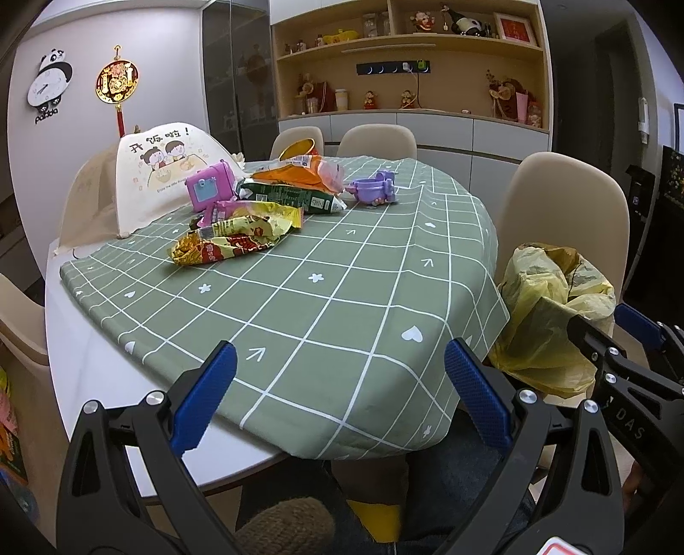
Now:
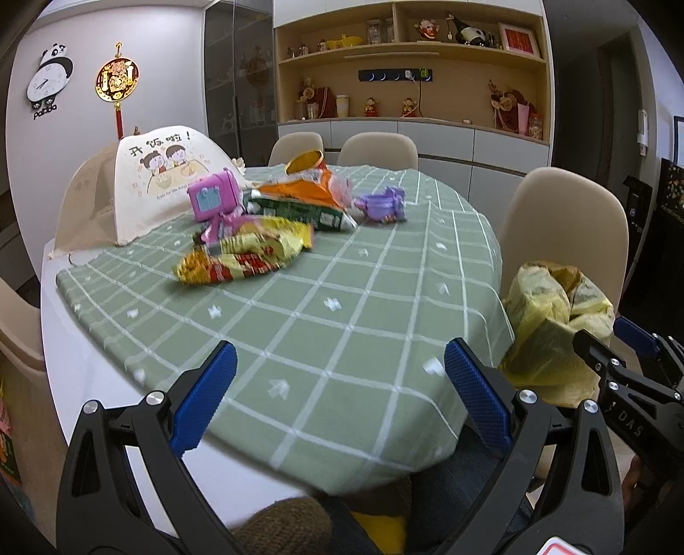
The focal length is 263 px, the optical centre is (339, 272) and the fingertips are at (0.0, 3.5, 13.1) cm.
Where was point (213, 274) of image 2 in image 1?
[205, 255]
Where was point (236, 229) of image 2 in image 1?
[229, 213]
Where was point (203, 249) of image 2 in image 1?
[197, 233]
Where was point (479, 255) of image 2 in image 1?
[469, 233]
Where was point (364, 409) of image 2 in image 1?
[336, 373]
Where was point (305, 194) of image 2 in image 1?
[296, 179]
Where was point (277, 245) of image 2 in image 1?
[266, 225]
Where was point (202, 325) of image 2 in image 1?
[193, 302]
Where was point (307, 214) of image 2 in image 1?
[298, 198]
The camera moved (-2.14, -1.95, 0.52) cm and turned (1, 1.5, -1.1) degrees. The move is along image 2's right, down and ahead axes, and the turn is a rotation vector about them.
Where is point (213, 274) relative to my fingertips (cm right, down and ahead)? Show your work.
In image 1: (205, 255)
Lens distortion: too large to triangulate
Depth by eye ≈ 25.4 cm
Right of the camera ≈ -13.3 cm
Down from the camera ≈ 0.2 cm
From the fingertips = (right, down, depth) − fingertips = (-13.3, 0.2, 25.4) − (0.0, 3.5, 13.1) = (-13.3, -3.3, 12.3) cm
Between the fingers? no
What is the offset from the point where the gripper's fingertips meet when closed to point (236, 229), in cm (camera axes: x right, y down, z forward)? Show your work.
In image 1: (229, 213)
Lens distortion: too large to triangulate
Depth by eye ≈ 30.0 cm
Right of the camera ≈ -12.6 cm
Down from the camera ≈ -5.3 cm
From the fingertips = (right, down, depth) − fingertips = (-12.6, -5.3, 30.0) − (0.0, 3.5, 13.1) = (-12.6, -8.8, 16.9) cm
Between the fingers? no
